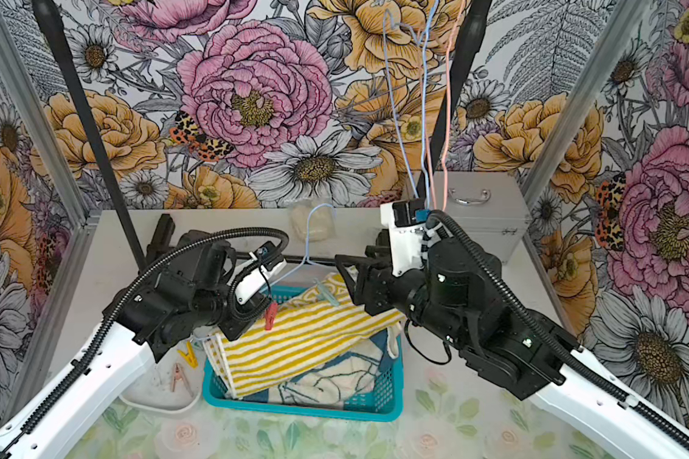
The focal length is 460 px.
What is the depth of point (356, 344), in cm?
85.5
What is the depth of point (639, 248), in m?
0.872
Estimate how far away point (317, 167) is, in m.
1.169
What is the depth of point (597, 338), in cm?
98.4
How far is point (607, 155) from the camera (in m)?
0.947
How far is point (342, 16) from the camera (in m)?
0.893
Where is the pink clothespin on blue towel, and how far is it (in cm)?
(178, 372), 93.3 cm
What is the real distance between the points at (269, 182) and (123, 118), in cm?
38.1
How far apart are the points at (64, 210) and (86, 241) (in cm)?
10.0
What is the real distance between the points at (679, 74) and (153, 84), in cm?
97.3
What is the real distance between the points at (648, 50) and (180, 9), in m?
0.872
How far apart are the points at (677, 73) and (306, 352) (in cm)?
79.1
